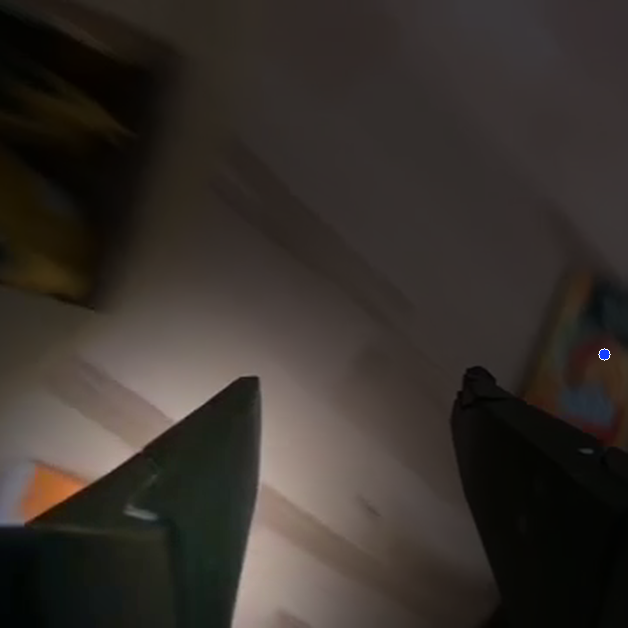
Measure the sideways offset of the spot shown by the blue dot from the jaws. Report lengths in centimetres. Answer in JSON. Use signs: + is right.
{"right_cm": 13.3}
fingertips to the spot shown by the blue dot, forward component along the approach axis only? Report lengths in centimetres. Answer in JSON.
{"answer_cm": 16.2}
